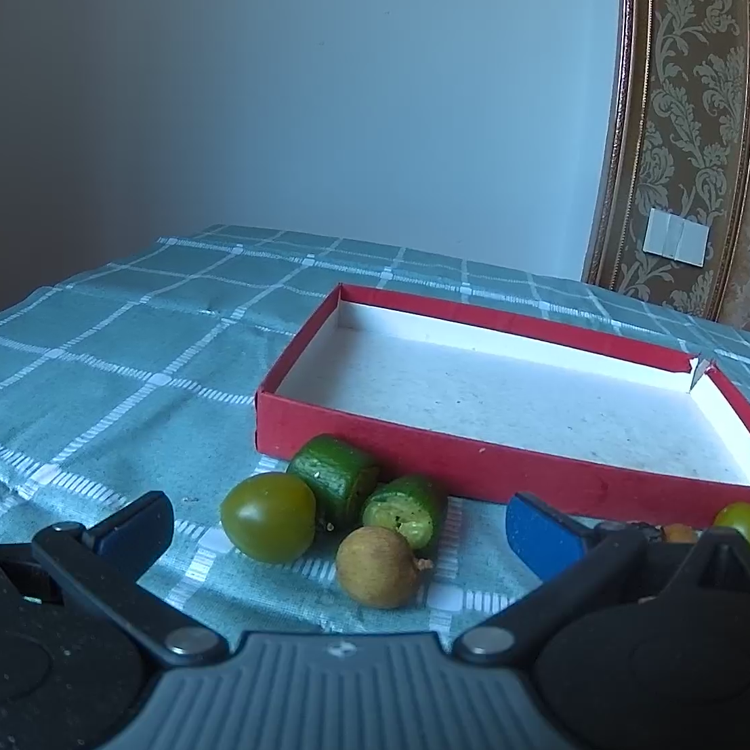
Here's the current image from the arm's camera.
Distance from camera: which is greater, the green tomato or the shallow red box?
The shallow red box, I'd say.
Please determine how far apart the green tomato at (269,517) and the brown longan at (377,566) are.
That's roughly 3.9 cm.
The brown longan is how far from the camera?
Roughly 15.2 cm.
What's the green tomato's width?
It's about 3.4 cm across.
